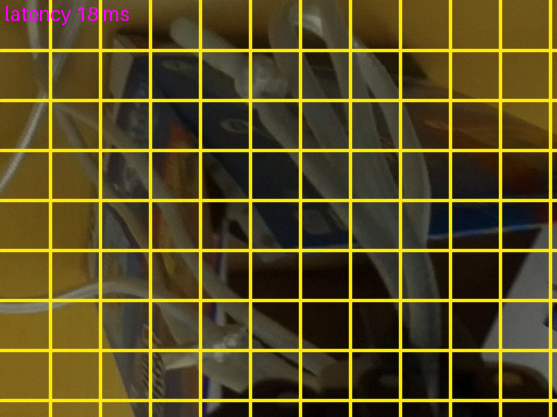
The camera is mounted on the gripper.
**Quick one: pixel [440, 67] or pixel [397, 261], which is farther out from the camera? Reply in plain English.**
Pixel [440, 67] is the more distant one.

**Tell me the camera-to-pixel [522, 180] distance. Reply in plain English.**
I'd estimate 12.7 in.

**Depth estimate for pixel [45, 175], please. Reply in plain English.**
Estimated at 17.3 in.

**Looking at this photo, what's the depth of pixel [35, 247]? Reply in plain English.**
Close to 18.0 in.

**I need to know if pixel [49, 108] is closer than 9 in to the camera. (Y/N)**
N

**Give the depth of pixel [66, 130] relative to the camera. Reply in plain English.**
Approximately 16.6 in.

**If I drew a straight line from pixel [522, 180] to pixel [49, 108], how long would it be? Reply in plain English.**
Around 10.4 in.

